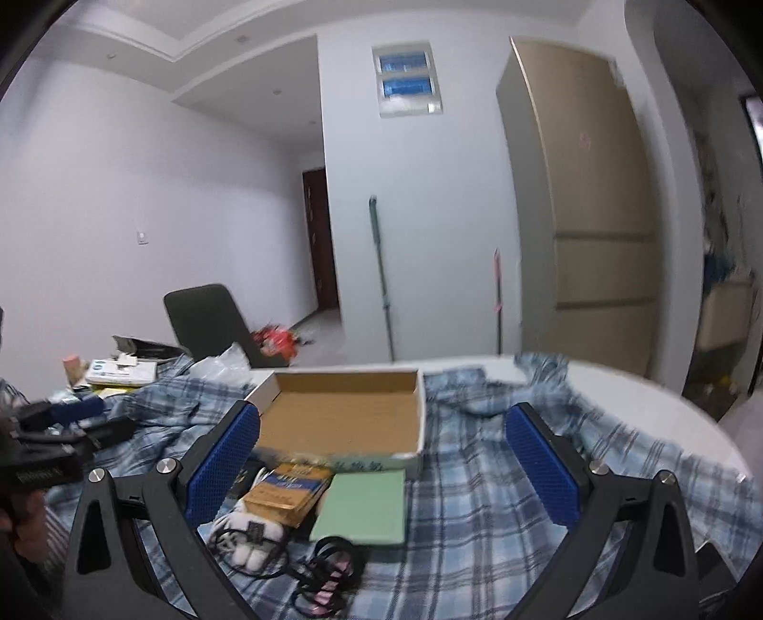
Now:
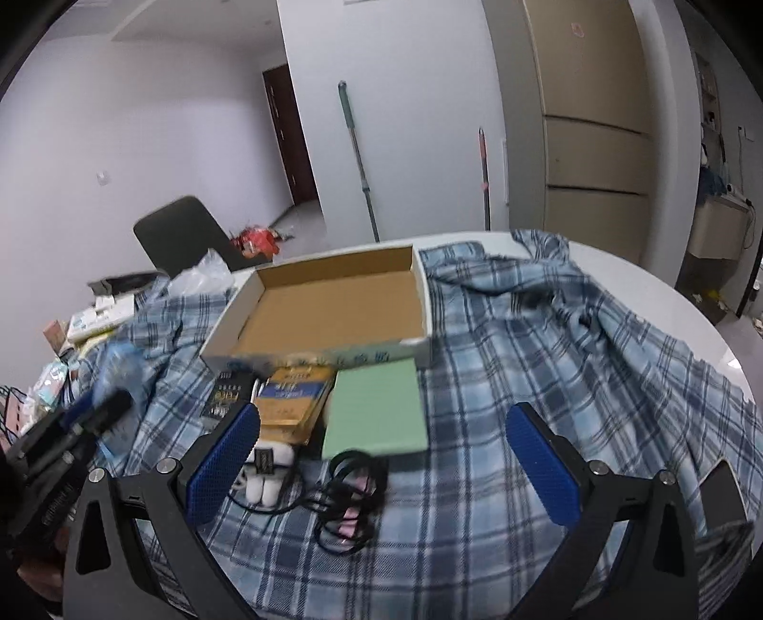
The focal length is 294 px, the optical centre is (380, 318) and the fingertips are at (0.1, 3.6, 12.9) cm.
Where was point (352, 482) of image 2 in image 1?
[333, 562]
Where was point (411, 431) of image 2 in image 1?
[392, 528]
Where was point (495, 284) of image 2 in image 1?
[488, 408]
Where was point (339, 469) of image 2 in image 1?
[323, 550]
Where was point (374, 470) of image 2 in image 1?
[354, 558]
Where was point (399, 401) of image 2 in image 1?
[385, 504]
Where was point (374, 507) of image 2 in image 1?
[349, 587]
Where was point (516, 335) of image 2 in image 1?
[502, 454]
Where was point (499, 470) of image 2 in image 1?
[468, 568]
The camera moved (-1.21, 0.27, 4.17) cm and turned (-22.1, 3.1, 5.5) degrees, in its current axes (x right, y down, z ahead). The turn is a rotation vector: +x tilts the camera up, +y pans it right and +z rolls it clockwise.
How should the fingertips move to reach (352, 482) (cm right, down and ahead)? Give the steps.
Match in image 1: (333, 562)
Lens distortion: too large to triangulate
Depth ≈ 18.5 cm
Right of the camera ≈ -2.0 cm
Down from the camera ≈ 11.7 cm
Offset = (right, down, depth) − fingertips = (-2.0, 11.7, 18.5) − (0.1, 3.6, 12.9) = (-2.1, 8.1, 5.6) cm
Is that point where the fingertips would close? no
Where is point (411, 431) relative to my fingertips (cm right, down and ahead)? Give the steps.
Match in image 1: (392, 528)
Lens distortion: too large to triangulate
Depth ≈ 18.2 cm
Right of the camera ≈ 2.1 cm
Down from the camera ≈ 7.4 cm
Offset = (right, down, depth) − fingertips = (2.1, 7.4, 18.2) − (0.1, 3.6, 12.9) = (2.0, 3.8, 5.3) cm
Is that point where the fingertips would close? no
